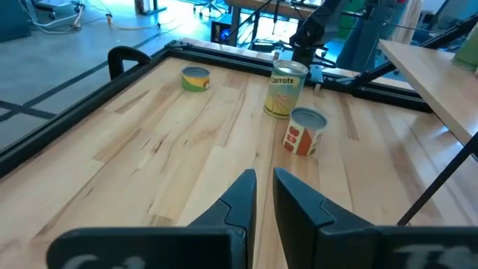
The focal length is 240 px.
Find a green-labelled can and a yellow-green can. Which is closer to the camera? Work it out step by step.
Green-labelled can: pixel (195, 81), depth ≈ 52.1 cm
Yellow-green can: pixel (289, 70), depth ≈ 44.5 cm
Comparison: 44.5 < 52.1
Answer: yellow-green can
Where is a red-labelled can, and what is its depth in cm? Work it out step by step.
Location: (308, 122)
Edge pixels: (297, 153), (312, 109)
Span in pixels = √((312 - 297)² + (153 - 109)²) = 46 px
Actual span ≈ 8.1 cm
Distance from the camera = focal length × actual span / span in pixels = 240 × 8.1 / 46 = 42.3 cm
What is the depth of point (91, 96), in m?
0.43
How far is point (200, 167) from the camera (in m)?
0.35
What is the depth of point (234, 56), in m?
0.69
